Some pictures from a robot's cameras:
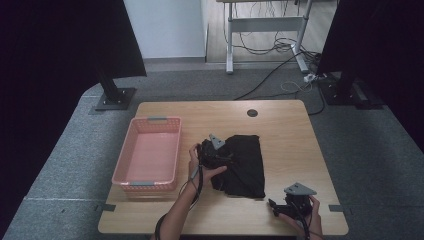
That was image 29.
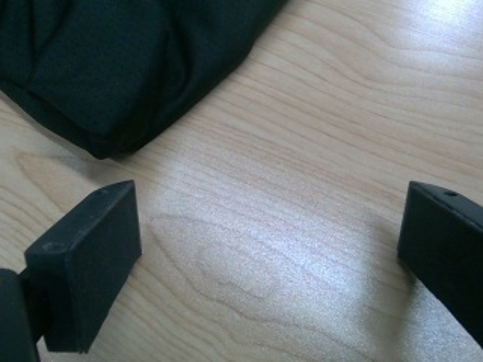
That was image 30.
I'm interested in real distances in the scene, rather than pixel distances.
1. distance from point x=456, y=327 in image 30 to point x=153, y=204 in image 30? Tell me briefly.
Approximately 10.0 cm.
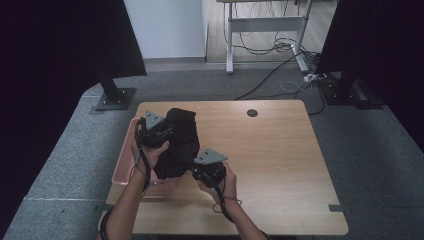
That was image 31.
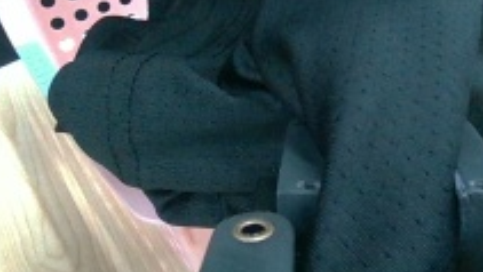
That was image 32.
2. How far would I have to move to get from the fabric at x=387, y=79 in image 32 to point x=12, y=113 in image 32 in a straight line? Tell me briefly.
The distance is about 33.3 cm.
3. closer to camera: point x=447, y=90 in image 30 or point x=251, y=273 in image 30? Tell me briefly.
That's point x=251, y=273 in image 30.
